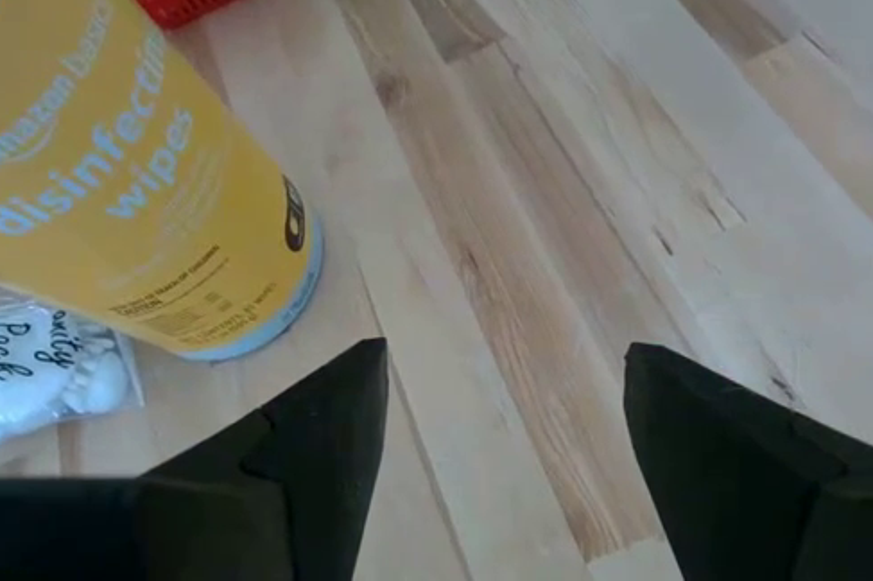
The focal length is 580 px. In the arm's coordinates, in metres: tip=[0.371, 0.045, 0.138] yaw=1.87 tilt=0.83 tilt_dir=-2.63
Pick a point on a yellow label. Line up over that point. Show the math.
Yellow label: at (77, 178)
Where the gripper would land: (556, 459)
Error right in the picture ≈ -0.124 m
Error up in the picture ≈ 0.063 m
Picture right, in the arm's axes = (cos(yaw), sin(yaw)) = (cos(1.87), sin(1.87)) = (-0.295, 0.956)
Picture up, in the arm's axes = (-sin(yaw), cos(yaw)) = (-0.956, -0.295)
Move = error right * picture right + error up * picture up = -0.124 * (-0.295, 0.956) + 0.063 * (-0.956, -0.295) = (-0.024, -0.137) m
Goal = tip + move = (0.371, 0.045) + (-0.024, -0.137) = (0.347, -0.092) m
Length of the move = sqrt((-0.024)^2 + (-0.137)^2) = 0.139 m
Lined up before the move (within 0.02 m)? 0.139 >= 0.02, so no
